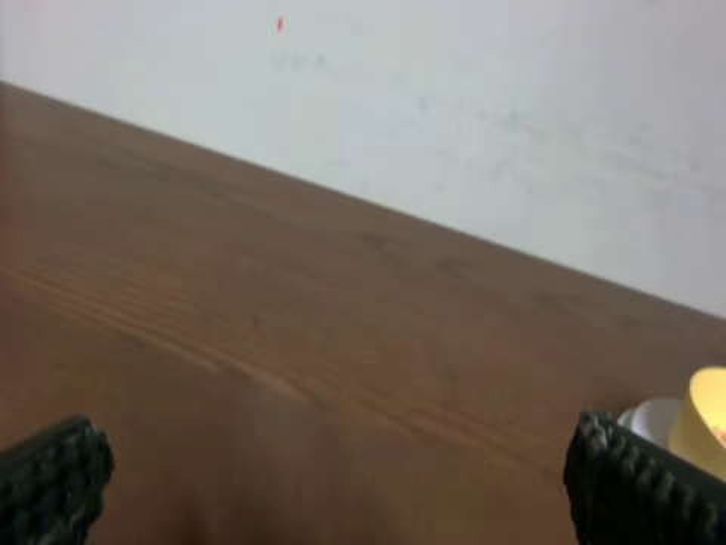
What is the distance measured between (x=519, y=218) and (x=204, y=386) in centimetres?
44.2

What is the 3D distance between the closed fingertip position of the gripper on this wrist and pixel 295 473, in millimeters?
196

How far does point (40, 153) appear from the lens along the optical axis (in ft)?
1.577

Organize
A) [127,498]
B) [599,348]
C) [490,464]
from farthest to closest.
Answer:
[599,348] > [490,464] > [127,498]

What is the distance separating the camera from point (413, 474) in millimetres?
294

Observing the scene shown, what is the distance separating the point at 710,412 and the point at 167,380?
1.182 ft

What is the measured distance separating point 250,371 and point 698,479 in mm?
282

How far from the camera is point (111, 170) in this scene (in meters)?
0.493

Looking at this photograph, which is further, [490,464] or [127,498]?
[490,464]

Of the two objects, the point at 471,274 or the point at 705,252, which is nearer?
the point at 471,274

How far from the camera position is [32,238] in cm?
37.1

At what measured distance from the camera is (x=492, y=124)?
0.560 meters

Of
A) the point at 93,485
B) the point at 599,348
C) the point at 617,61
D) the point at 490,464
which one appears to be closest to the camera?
the point at 93,485

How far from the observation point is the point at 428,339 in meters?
0.411

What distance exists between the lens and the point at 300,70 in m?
0.557

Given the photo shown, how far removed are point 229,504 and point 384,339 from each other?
183 millimetres

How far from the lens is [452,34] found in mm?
520

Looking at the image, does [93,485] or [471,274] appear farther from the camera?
[471,274]

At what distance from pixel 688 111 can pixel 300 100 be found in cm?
42.1

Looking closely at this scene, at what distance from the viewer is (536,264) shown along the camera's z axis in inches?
23.46

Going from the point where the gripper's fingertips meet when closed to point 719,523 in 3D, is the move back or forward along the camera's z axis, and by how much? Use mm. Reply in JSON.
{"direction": "back", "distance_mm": 31}

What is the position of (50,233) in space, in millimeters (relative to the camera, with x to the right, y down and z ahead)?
(-251, -31, 381)

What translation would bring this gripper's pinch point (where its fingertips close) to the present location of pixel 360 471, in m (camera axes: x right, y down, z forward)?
(0.003, 0.082, 0.190)

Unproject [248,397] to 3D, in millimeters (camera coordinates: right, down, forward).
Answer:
(-72, 78, 306)

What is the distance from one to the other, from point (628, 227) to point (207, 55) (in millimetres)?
536

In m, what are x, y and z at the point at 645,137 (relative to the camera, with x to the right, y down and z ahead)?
(0.307, -0.148, 0.546)

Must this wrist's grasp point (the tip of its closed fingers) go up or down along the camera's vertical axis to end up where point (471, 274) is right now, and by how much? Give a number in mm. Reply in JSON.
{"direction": "up", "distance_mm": 31}
